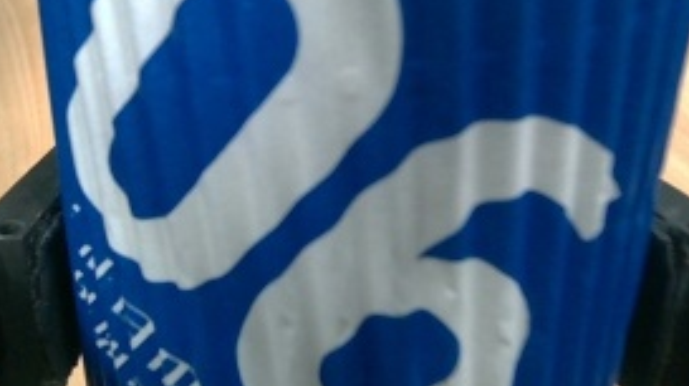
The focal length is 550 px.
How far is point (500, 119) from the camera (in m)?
0.05
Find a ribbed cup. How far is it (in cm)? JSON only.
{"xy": [349, 134], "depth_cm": 4.6}
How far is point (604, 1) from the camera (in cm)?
4.3
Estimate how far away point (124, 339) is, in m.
0.06
